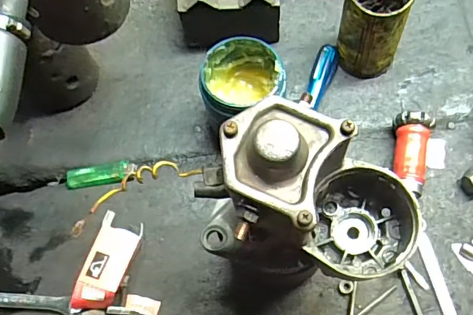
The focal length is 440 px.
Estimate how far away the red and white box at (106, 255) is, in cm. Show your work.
Edges: (114, 212), (70, 310)
Real size ≈ 11.6 cm
Apparent size = sqrt((114 - 70)^2 + (310 - 212)^2) = 107 px
Depth = focal length * real size / apparent size = 440 * 11.6 / 107 = 47.7 cm
